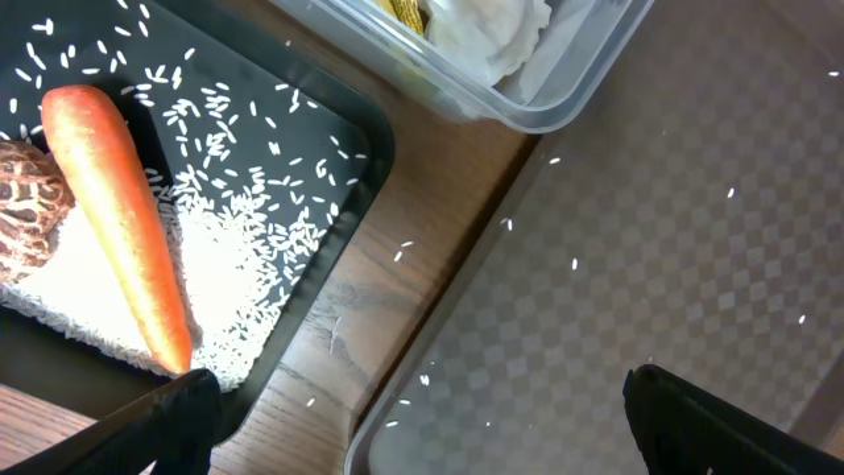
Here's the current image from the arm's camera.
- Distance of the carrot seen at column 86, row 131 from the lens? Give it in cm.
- 18.4cm
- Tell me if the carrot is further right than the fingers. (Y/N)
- N
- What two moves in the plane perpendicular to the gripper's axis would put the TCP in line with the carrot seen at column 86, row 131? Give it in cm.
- Left: 14.6cm and up: 3.3cm
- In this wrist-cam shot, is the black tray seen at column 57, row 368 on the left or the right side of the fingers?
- Left
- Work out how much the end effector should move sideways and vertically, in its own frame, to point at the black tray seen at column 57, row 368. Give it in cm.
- Left: 17.8cm and down: 7.6cm
